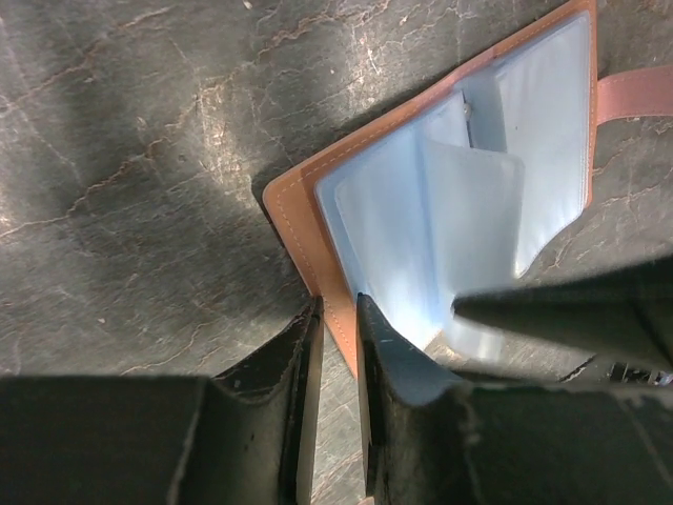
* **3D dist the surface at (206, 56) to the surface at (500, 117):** 105 millimeters
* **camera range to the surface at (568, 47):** 162 millimeters
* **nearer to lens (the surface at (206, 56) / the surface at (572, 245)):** the surface at (206, 56)
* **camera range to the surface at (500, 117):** 152 millimeters
